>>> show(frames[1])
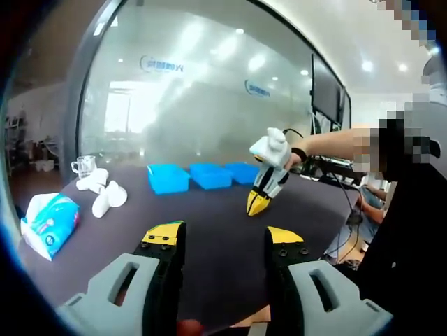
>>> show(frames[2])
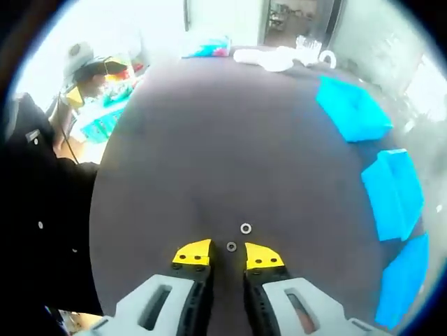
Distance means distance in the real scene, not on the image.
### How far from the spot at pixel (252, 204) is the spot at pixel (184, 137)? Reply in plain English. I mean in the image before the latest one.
Close to 522 millimeters.

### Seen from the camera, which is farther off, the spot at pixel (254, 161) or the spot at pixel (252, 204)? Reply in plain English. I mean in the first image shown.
The spot at pixel (254, 161) is further.

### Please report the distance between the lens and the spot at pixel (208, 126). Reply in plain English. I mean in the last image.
It's roughly 178 millimeters from the lens.

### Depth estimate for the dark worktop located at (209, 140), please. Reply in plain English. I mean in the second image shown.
Maybe 168 millimeters.

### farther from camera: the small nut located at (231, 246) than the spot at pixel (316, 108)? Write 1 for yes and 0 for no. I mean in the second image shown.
0

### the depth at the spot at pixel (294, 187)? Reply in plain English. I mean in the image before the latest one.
I'd estimate 640 millimeters.

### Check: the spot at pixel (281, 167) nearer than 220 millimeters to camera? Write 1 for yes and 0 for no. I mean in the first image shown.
0

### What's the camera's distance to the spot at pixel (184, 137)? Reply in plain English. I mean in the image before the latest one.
Its depth is about 732 millimeters.

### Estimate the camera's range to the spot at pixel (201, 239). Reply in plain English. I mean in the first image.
Looks like 250 millimeters.

